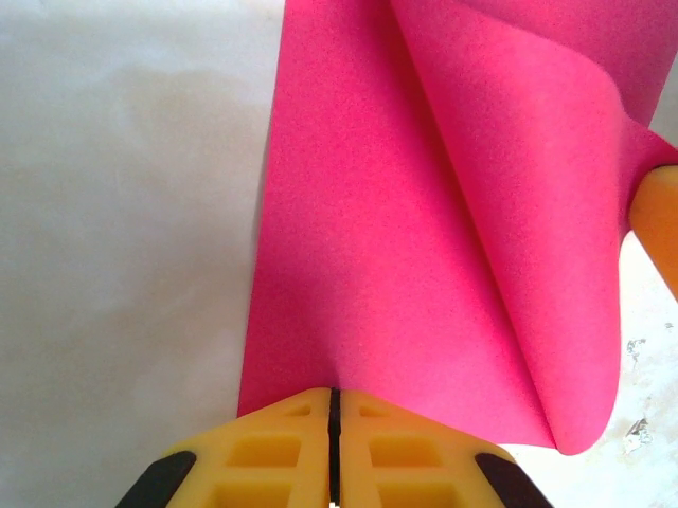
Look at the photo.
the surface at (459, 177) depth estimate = 0.084 meters
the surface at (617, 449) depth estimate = 0.147 meters
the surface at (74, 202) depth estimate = 0.065 meters
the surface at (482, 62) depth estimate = 0.070 meters
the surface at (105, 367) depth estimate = 0.074 meters
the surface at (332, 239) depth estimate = 0.082 meters
